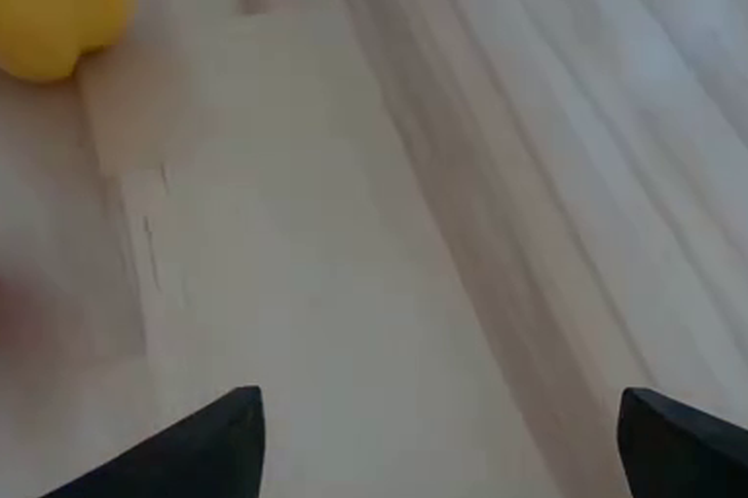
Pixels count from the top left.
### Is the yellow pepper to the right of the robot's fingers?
No

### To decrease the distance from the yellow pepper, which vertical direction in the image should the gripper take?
Up

